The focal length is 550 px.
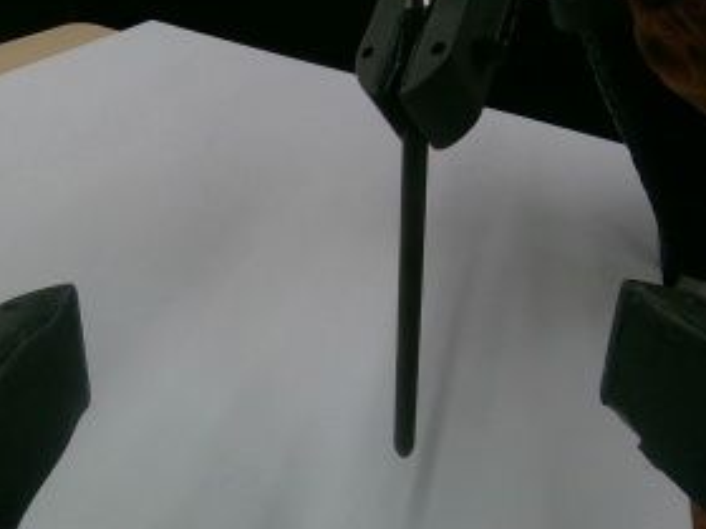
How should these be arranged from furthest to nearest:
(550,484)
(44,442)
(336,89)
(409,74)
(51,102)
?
(336,89) → (51,102) → (550,484) → (409,74) → (44,442)

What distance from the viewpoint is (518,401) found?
24.8cm

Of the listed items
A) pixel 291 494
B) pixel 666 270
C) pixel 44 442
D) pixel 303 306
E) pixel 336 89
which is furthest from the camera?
pixel 336 89

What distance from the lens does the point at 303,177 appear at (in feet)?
1.196

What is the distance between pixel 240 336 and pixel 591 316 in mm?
187

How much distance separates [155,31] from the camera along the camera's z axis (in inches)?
21.17

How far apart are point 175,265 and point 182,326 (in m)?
0.043

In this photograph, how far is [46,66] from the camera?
0.435 metres

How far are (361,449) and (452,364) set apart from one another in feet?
0.221

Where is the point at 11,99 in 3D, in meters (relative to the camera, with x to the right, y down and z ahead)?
(-0.256, -0.124, 0.382)

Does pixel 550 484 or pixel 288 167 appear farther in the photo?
pixel 288 167

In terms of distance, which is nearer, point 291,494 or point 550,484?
point 291,494

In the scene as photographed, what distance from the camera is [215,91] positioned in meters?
0.448

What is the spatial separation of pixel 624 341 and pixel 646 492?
17.4 centimetres

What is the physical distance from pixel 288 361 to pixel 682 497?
0.536 feet

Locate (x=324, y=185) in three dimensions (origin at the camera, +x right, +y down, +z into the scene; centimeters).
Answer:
(-2.0, -5.2, 36.2)

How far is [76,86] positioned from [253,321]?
290mm

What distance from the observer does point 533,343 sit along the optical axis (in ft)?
0.917

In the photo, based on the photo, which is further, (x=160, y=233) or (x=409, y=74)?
(x=160, y=233)

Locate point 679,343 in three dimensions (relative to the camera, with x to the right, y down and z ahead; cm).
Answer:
(4.3, 1.1, 7.8)

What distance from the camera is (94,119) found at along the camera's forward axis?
0.379m

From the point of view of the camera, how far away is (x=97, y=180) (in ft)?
1.051

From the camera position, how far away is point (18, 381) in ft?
0.206
